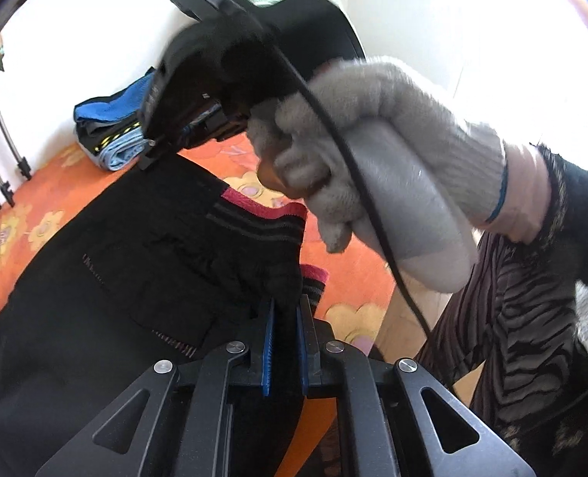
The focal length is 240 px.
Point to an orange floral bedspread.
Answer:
(40, 201)

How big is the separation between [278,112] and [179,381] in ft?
0.319

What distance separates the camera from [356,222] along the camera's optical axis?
0.078 meters

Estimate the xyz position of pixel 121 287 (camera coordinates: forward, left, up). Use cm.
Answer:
(13.3, 12.3, -3.5)

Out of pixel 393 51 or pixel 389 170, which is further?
pixel 393 51

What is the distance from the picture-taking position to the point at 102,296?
5.00 inches

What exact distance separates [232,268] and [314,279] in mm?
54

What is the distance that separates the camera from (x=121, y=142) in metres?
0.241

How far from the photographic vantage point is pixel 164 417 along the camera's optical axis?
4.4cm

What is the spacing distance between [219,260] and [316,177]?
102mm

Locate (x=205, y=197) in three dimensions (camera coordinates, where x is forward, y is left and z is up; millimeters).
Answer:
(173, 69, 32)

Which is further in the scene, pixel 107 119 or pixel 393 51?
pixel 393 51

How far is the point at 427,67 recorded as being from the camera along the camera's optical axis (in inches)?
33.75

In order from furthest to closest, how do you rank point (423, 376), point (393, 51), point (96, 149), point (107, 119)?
point (393, 51)
point (107, 119)
point (96, 149)
point (423, 376)

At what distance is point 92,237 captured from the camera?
145mm

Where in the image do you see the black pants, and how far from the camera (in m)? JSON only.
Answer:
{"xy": [117, 262], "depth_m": 0.141}

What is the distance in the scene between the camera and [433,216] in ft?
0.218

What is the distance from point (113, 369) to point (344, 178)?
0.580ft

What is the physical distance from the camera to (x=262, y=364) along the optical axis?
0.240ft
